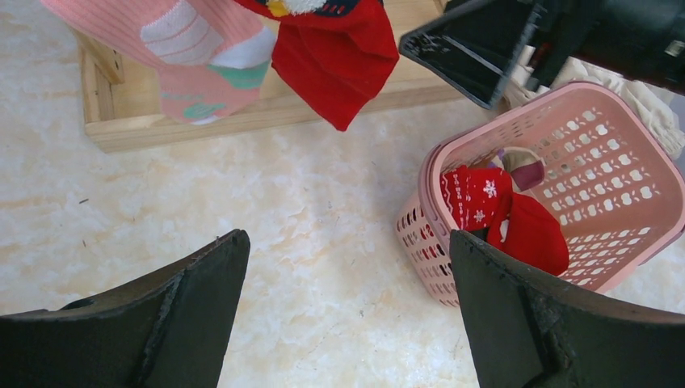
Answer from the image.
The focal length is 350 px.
Which way, right or left, would the pink sock located at 194,56 travel in the picture if someone kicked it straight at the red sock located at 339,56?

right

If this image were projected onto a thin translucent screen, which side of the red sock located at 339,56 would the pink sock located at 194,56 seem to be on, right or left, to someone standing beside the projector?

left

